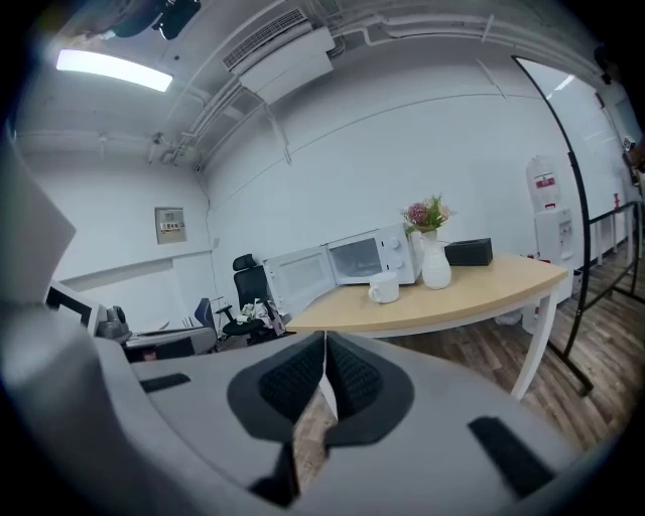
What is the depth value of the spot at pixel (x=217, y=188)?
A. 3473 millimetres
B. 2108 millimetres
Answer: B.
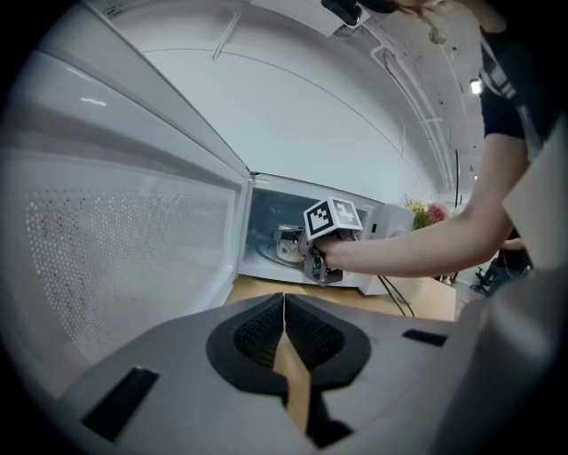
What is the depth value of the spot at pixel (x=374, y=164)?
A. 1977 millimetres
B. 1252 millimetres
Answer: B.
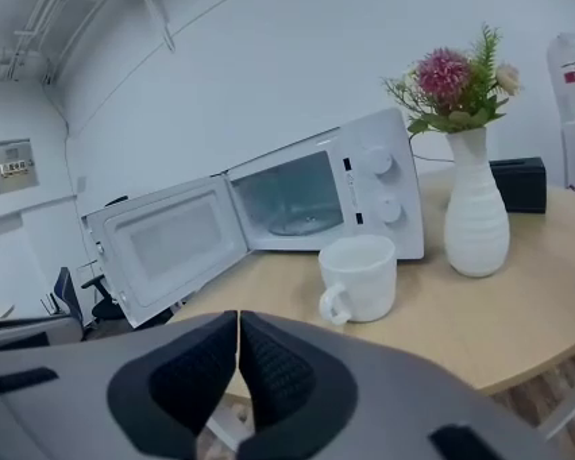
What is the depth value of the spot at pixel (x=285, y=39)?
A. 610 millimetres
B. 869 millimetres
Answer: B.
